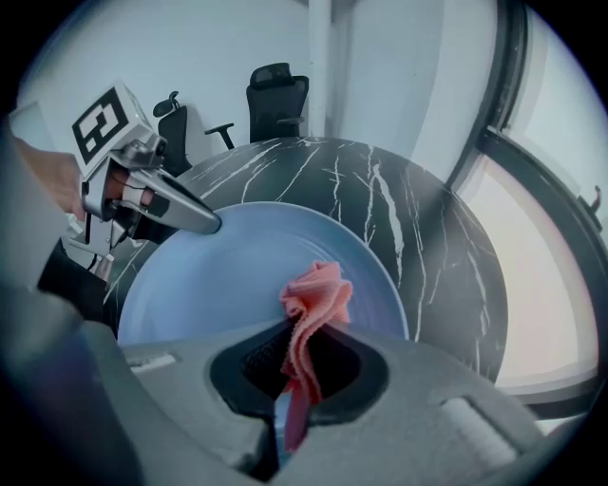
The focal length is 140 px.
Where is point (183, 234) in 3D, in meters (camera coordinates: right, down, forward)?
(-0.138, -0.009, 0.133)

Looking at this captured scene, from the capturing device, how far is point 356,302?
11.9cm

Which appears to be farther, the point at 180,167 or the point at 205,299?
the point at 180,167

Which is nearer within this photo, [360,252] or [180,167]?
[360,252]

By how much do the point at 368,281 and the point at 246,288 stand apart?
116 mm

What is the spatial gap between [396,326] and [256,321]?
4.82 inches

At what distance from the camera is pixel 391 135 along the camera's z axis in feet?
1.342

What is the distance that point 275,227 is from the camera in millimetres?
158

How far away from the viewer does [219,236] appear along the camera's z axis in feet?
0.497

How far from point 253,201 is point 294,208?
10.1cm

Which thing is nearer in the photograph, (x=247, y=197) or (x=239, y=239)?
(x=239, y=239)

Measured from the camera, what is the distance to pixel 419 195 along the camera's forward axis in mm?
237

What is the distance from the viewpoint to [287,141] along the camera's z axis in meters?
0.430

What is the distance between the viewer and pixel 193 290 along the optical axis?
12.5 cm

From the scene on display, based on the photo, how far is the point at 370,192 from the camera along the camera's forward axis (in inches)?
9.18

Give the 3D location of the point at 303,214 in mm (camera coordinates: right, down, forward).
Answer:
(-2, -30, 152)

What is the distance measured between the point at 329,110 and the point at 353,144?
714 millimetres

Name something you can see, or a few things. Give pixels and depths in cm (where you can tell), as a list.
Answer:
- cloth (313, 299)
- plate (218, 275): 13.6 cm
